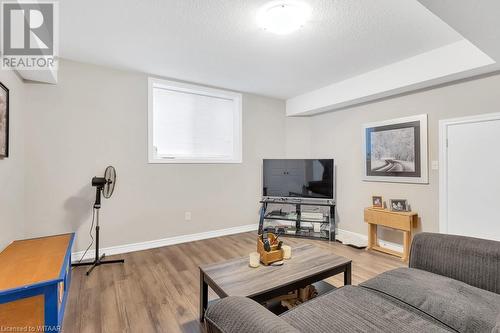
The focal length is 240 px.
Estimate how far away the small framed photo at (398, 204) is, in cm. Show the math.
Opposite edges: (390, 205), (407, 205)
True span ≈ 24.4 cm
Apparent span = 407 - 390 = 17 px
Depth = focal length · true span / apparent span = 240 · 24.4 / 17 = 344.5 cm
